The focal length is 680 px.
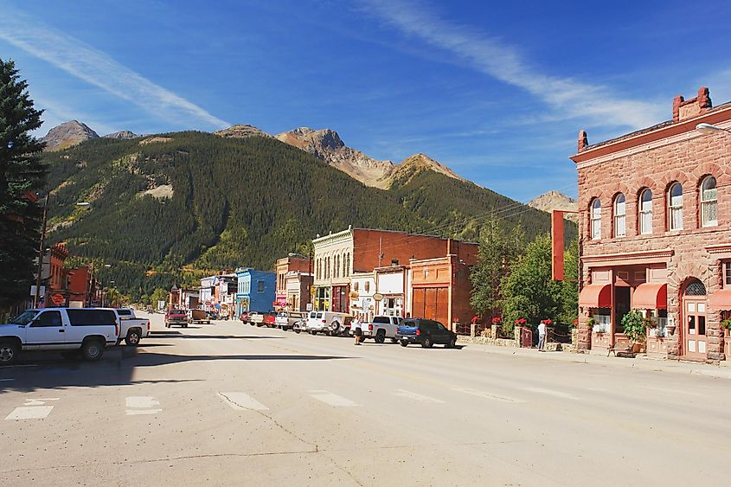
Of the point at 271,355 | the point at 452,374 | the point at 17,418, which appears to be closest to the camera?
the point at 17,418

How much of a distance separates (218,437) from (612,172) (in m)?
29.7

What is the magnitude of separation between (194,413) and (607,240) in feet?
90.7

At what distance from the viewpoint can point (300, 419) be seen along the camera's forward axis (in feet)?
37.9

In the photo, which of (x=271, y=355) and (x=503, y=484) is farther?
(x=271, y=355)

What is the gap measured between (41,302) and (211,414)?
3255 centimetres

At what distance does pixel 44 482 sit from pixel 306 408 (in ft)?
19.9

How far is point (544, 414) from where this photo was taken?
12.8 metres

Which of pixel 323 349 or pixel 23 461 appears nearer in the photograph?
pixel 23 461

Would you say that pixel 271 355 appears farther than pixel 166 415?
Yes

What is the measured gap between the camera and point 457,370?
76.3ft

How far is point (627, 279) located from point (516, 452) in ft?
91.8

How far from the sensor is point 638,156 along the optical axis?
109 ft

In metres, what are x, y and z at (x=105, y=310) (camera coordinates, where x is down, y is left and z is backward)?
(2.35, 9.06, -23.83)

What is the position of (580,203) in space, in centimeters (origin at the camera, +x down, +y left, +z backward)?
(-216, -1165, -3706)

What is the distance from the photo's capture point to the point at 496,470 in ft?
26.5

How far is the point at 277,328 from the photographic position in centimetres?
7356

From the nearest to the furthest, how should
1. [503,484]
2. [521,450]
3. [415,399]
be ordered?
1. [503,484]
2. [521,450]
3. [415,399]

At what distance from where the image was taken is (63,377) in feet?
60.1

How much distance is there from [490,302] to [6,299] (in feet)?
107

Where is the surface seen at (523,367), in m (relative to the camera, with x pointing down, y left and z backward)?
(4.76, -6.09, -26.27)

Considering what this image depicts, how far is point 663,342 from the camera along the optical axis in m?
31.4

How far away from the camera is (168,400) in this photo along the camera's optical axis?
548 inches
